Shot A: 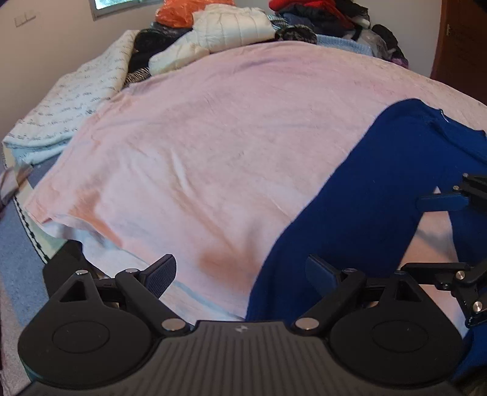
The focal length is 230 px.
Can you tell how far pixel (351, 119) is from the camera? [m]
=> 0.289
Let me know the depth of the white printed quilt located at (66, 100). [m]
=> 0.489
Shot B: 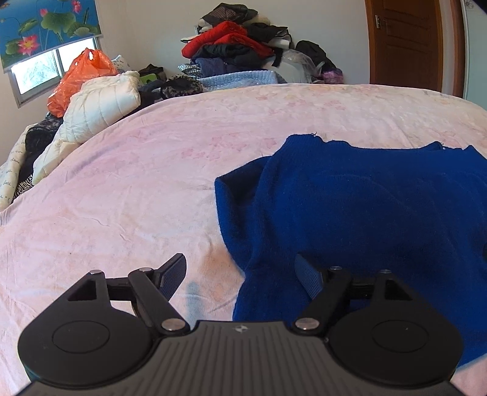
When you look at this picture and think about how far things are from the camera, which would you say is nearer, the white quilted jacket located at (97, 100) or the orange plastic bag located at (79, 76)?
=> white quilted jacket
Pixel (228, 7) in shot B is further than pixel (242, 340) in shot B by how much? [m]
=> 1.255
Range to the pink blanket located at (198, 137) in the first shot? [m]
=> 0.272
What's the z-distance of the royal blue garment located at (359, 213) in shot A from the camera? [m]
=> 0.189
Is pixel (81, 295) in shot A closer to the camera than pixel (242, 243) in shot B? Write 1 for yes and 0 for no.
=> 1
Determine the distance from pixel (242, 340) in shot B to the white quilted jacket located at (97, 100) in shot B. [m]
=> 0.750
